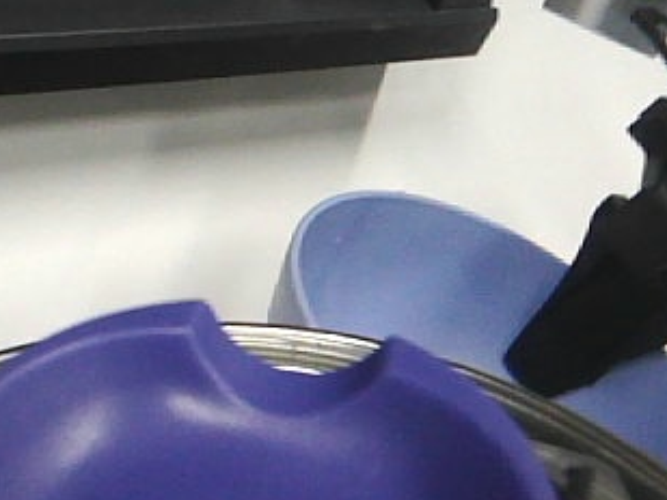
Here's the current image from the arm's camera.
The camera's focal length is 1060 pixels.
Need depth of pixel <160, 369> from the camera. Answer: Somewhere near 0.105 m.
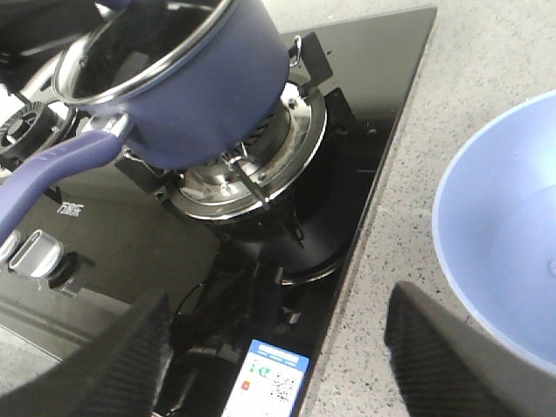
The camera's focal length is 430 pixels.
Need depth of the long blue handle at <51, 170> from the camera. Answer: Somewhere near 0.257 m.
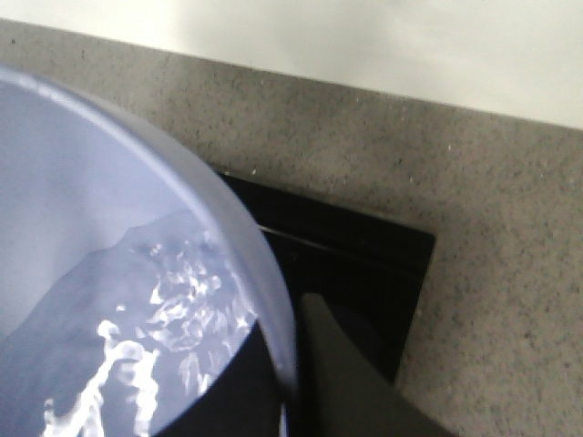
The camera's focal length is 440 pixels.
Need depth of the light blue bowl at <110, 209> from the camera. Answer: Somewhere near 0.143 m.
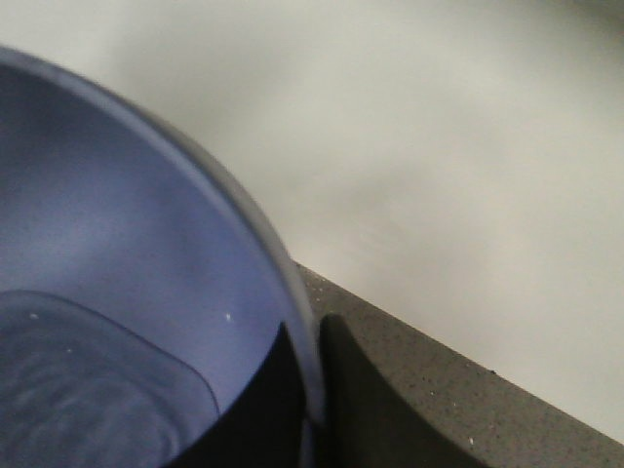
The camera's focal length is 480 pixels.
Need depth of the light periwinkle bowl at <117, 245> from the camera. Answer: Somewhere near 0.148 m.
